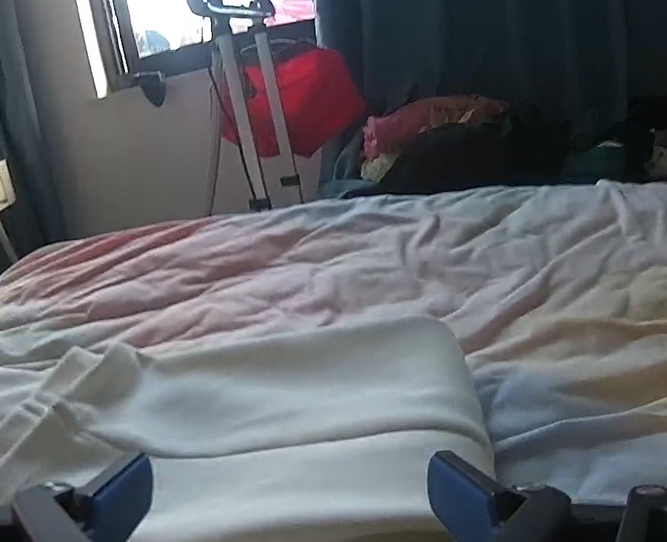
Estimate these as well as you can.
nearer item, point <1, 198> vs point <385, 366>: point <385, 366>
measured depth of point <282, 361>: 36cm
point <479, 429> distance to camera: 27cm
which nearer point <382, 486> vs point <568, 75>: point <382, 486>
